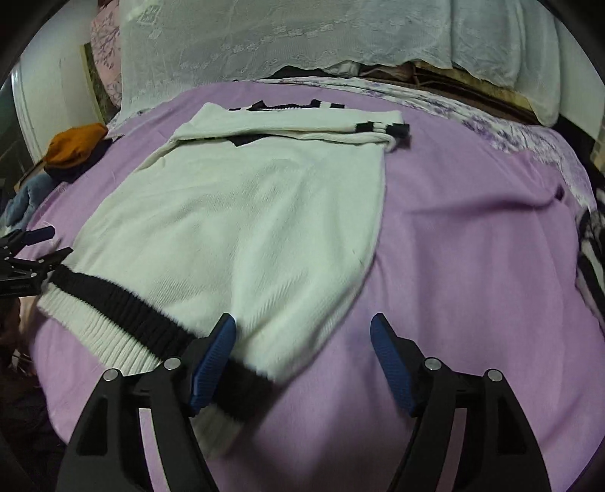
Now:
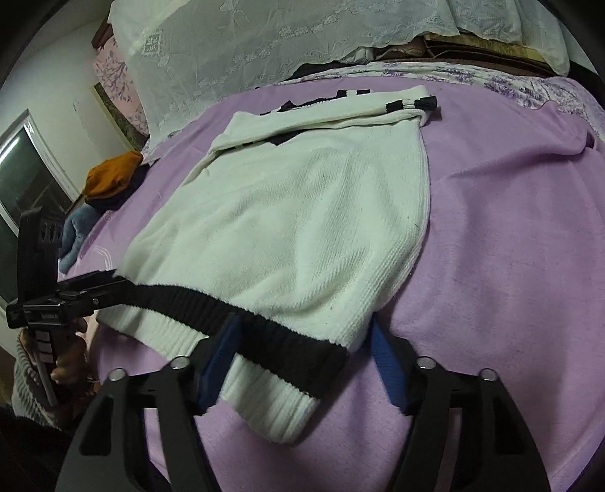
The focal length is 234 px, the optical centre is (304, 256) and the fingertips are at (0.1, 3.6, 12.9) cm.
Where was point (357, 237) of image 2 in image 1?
[296, 263]
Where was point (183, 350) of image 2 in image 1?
[114, 355]
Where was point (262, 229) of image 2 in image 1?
[203, 237]
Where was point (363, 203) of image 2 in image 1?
[309, 226]
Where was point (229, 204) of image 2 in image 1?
[175, 202]
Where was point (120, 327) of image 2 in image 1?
[56, 317]
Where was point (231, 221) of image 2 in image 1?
[174, 223]
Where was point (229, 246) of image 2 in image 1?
[168, 250]
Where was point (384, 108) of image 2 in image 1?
[353, 127]
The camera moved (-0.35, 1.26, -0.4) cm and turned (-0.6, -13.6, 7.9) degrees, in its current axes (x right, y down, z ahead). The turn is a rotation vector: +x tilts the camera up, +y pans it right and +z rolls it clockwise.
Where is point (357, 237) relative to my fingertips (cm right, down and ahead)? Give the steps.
Match in image 1: (296, 263)
Lens distortion: small
With the camera's turn undone = (296, 263) rotated by (0.6, 13.6, -7.9) degrees = (353, 258)
Shift in y = 258 - 237 = 21 px
Pixels from centre = 258 - 256 = 2 px
Depth = (focal length * move down - pixels from centre * move ahead) / shift = (234 * 1.26 - 2 * (-0.4)) / 21 = (294.84 - (-0.8)) / 21 = 295.64 / 21 = 14.1 cm
Right of the camera = (x - centre x) * depth / focal length = (357 - 304) * 14.1 / 234 = 3.2 cm
Down from the camera = (y - centre y) * depth / focal length = (237 - 256) * 14.1 / 234 = -1.1 cm
From the fingertips = (right, down, depth) - fingertips = (3.2, -1.1, 14.1) - (0.1, 3.6, 12.9) = (3.1, -4.7, 1.2) cm
Between the fingers? no
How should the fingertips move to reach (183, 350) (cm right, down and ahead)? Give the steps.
Match in image 1: (114, 355)
Lens distortion: too large to triangulate
Estimated depth: about 12.6 cm
Right of the camera: about -7.7 cm
Down from the camera: about 5.9 cm
From the fingertips = (right, down, depth) - fingertips = (-7.7, 5.9, 12.6) - (0.1, 3.6, 12.9) = (-7.8, 2.3, -0.3) cm
Between the fingers? no
